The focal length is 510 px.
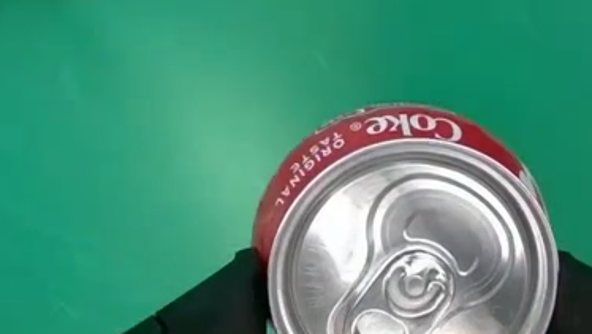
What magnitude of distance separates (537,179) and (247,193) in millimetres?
160

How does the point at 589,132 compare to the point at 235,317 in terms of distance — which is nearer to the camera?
the point at 235,317

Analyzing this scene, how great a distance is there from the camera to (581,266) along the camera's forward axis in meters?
0.090

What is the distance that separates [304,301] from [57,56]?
0.863 feet

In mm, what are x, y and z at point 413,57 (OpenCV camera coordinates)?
(65, -60, 278)

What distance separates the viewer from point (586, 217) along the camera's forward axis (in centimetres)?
26.4

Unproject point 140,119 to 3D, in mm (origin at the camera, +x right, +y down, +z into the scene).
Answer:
(-85, -26, 297)

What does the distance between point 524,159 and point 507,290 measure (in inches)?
7.97

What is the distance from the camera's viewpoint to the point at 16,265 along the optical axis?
12.06 inches

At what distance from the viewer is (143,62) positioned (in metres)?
0.297

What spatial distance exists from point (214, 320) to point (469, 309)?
0.148 ft

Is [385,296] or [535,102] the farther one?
[535,102]

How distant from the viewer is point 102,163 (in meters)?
0.300

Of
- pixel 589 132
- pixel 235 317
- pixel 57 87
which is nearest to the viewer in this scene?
pixel 235 317

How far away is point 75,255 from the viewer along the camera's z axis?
302 mm

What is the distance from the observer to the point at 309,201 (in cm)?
9.2

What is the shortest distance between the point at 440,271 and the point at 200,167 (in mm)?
219

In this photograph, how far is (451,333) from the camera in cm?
8.9

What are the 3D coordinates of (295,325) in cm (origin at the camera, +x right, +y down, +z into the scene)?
(0.0, 2.9, 9.3)

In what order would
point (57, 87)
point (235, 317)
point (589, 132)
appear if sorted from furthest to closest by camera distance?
point (57, 87) → point (589, 132) → point (235, 317)

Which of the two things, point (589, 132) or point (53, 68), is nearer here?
point (589, 132)

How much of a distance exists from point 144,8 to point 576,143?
0.249 meters

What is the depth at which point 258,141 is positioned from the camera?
0.288 m
